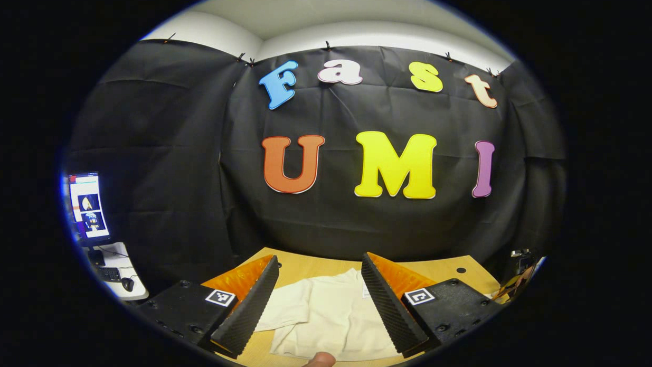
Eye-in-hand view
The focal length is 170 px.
**how far away is point column 217, row 158 from the camera in this shot
1: 74.0 cm
2: 147.6 cm
3: 294.2 cm**
1

**is point column 312, row 276 behind point column 198, row 207 depth-wise
1: No
2: Yes**
1

**I want to know how far point column 208, row 213 is from the camera.
1: 70.6 cm
2: 128.7 cm**
1

**Calculate the distance from point column 198, row 207 to point column 437, row 117.
1: 34.8 cm
2: 120.3 cm
3: 223.6 cm
4: 64.7 cm**
2

**I want to know how far point column 437, row 117 is from the camera.
1: 144.1 cm
2: 55.2 cm
3: 89.2 cm
4: 34.1 cm**
2

**What is the distance between the camera and point column 333, row 168?
1: 116.2 cm
2: 20.6 cm
3: 36.6 cm
4: 65.2 cm**
4

